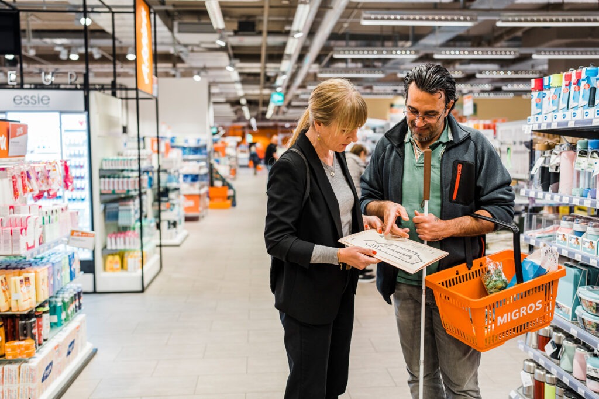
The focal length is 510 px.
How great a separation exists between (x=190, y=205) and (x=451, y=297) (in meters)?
10.7

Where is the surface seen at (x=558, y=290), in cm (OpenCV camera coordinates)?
(148, 52, 291)

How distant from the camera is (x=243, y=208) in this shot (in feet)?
48.5

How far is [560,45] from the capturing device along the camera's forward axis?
12.6 m

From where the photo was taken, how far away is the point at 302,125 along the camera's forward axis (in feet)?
7.07

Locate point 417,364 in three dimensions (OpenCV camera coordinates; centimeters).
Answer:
(55, 76, 237)

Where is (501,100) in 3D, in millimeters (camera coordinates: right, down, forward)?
(8431, -4124, 21328)

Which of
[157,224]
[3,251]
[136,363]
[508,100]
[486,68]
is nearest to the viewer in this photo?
[3,251]

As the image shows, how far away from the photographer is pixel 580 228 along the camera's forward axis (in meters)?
2.79

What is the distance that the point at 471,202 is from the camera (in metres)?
2.20

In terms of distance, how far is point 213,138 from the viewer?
62.8 feet

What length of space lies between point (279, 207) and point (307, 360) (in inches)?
25.0

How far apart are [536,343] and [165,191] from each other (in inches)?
293

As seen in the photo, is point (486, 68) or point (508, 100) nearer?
point (486, 68)

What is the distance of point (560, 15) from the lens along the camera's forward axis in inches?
353

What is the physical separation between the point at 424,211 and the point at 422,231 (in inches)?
3.3

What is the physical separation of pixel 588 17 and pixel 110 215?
834 cm

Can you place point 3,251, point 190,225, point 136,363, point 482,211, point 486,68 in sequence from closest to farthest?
point 482,211
point 3,251
point 136,363
point 190,225
point 486,68

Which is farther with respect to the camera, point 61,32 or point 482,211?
point 61,32

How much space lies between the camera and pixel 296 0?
35.8 feet

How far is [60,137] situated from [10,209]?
284cm

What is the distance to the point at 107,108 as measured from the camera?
20.5ft

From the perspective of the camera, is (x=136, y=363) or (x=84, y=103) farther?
(x=84, y=103)
